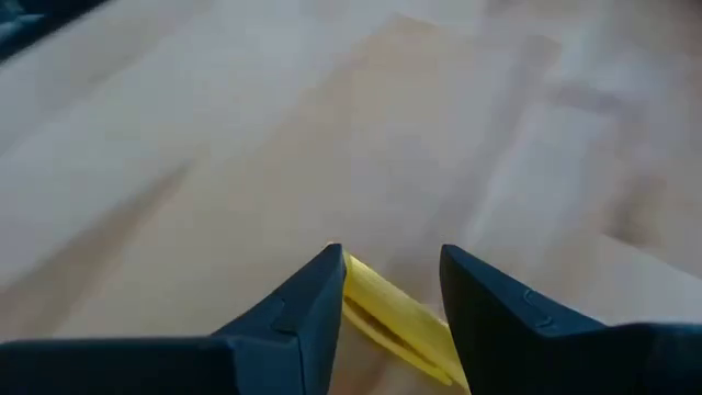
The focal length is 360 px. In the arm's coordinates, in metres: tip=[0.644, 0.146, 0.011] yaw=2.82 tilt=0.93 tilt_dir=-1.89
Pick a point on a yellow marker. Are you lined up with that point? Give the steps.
Yellow marker: at (432, 360)
Spot straight below the gripper: (390, 261)
Offset right in the image ≈ 0.009 m
Offset up in the image ≈ -0.028 m
Image right, in the arm's axes = (cos(yaw), sin(yaw)) = (cos(2.82), sin(2.82)) = (-0.949, 0.316)
Image up, in the arm's axes = (-sin(yaw), cos(yaw)) = (-0.316, -0.949)
Move = offset right × image right + offset up × image up = 0.009 × (-0.949, 0.316) + (-0.028) × (-0.316, -0.949) = (0.000, 0.029) m
Target = tip + move = (0.644, 0.146) + (0.000, 0.029) = (0.644, 0.175) m
Distance to move = √(0.000² + 0.029²) = 0.029 m
Lined up (within 0.02 m)? 0.029 ≥ 0.02, so no
